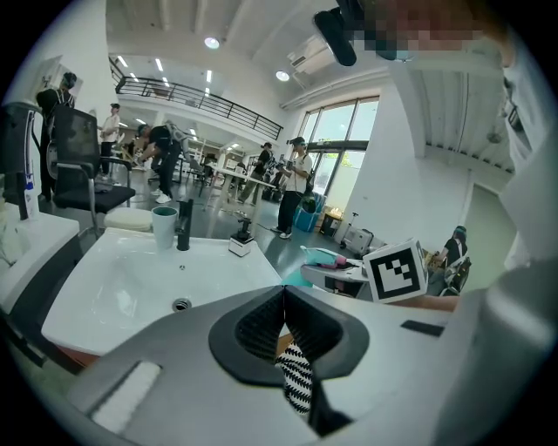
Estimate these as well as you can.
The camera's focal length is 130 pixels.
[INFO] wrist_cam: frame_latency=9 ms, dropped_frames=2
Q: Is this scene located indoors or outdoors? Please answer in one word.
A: Indoors
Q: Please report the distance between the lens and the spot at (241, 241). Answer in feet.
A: 1.5 feet
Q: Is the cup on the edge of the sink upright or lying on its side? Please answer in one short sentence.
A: The cup is upright.
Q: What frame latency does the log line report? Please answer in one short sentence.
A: The reported frame latency is 9 ms.
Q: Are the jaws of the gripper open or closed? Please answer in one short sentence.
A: The gripper's jaws are open.
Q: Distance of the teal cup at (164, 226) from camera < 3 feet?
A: yep
